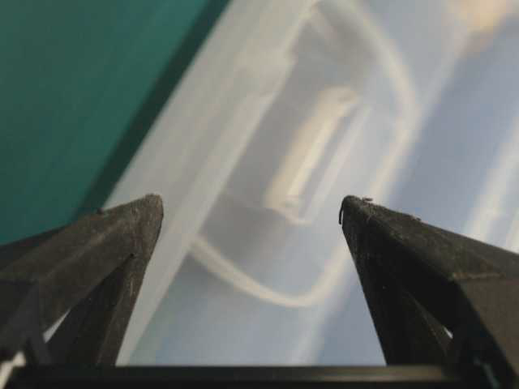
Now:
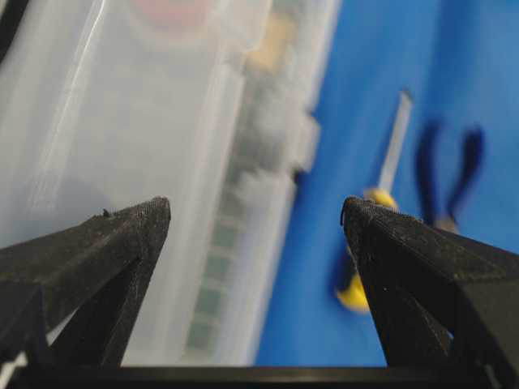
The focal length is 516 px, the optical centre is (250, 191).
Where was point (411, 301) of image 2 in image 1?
on the gripper
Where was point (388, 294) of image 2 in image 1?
on the gripper
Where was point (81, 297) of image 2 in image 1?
on the gripper
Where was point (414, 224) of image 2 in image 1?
on the gripper
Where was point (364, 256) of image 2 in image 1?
on the gripper
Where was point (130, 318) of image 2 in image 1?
on the gripper
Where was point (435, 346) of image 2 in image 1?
on the gripper
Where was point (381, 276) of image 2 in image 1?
on the gripper
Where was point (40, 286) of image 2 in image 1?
on the gripper
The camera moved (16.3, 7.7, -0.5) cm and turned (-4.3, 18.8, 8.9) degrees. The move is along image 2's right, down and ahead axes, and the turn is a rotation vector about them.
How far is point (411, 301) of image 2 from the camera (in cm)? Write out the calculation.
Match in image 1: it moves with the camera, so can't triangulate
Estimated depth ~ 13.2 cm
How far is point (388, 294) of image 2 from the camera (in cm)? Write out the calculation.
Match in image 1: it moves with the camera, so can't triangulate
Estimated depth ~ 13.5 cm
